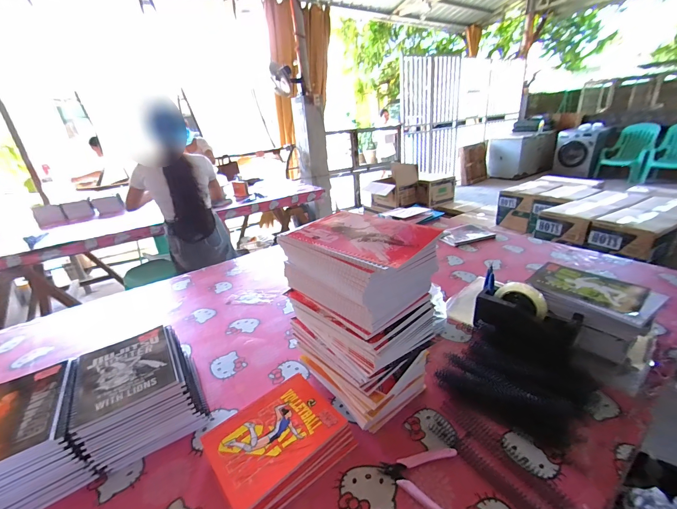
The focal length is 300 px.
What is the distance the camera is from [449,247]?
3.976 feet

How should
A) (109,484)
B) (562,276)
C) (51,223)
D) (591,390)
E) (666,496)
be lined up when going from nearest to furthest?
(109,484) < (591,390) < (562,276) < (666,496) < (51,223)

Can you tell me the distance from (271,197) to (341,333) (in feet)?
6.752

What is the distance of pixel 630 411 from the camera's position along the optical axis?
1.718 ft

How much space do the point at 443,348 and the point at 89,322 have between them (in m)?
1.015

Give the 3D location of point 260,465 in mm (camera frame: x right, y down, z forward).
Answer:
(-117, 318, 460)

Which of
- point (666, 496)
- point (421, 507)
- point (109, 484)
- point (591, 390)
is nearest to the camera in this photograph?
point (421, 507)

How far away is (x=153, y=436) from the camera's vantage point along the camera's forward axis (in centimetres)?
51.3

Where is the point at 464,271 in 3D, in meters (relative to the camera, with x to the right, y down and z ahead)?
(0.427, 0.058, 1.032)

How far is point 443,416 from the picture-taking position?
54.5cm

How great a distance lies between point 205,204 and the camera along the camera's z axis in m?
1.713

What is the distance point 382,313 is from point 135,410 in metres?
0.435

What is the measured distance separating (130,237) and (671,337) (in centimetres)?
226.9

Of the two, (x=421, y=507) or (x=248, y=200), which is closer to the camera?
(x=421, y=507)

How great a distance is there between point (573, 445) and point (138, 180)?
190.1 centimetres

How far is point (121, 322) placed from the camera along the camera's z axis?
90.1 cm

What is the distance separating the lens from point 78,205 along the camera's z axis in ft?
7.143

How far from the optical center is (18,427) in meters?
0.455

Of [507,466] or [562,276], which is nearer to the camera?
[507,466]

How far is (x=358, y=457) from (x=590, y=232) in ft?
5.947

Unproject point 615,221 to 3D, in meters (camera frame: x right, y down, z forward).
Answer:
(1.459, -0.175, 1.601)

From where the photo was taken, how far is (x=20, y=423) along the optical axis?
460 millimetres

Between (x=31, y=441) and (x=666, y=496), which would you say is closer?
(x=31, y=441)
